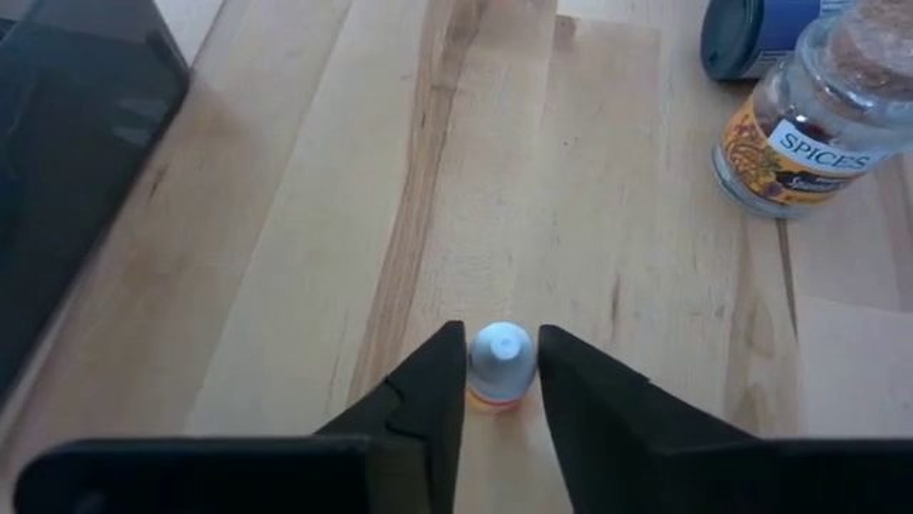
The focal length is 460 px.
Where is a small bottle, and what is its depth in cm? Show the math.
Pixel: (822, 122)
Edge pixels: (792, 58), (868, 168)
Apparent size = sqrt((868 - 792)^2 + (168 - 58)^2) = 134 px
Real size: about 3.8 cm
Depth = focal length * real size / apparent size = 460 * 3.8 / 134 = 13.0 cm
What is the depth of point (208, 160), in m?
0.17
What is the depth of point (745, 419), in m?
0.13
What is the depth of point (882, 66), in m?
0.11
